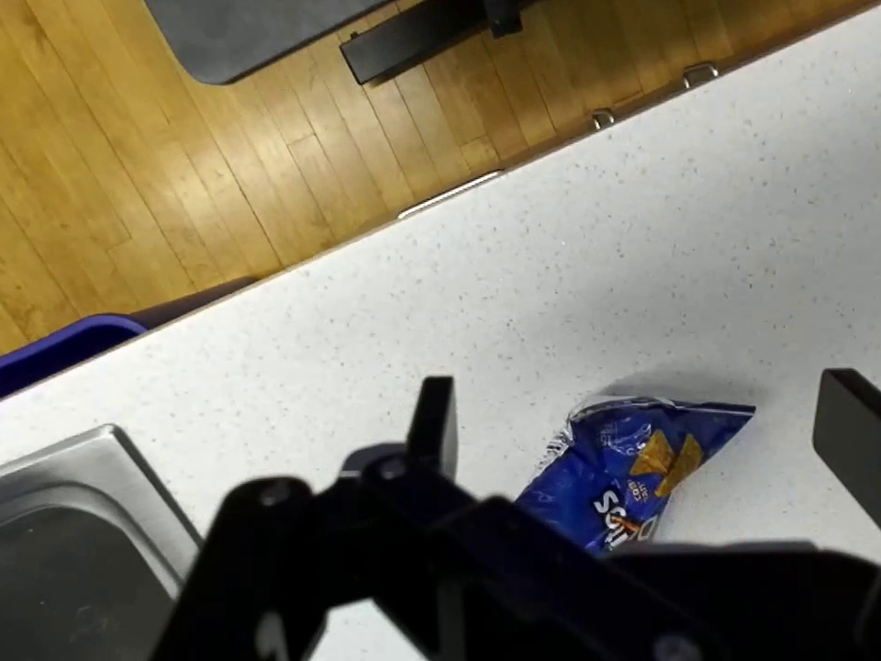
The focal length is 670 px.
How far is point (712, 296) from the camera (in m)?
0.45
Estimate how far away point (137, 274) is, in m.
1.31
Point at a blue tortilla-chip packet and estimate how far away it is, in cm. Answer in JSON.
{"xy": [628, 472], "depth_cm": 41.7}
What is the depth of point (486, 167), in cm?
127.8
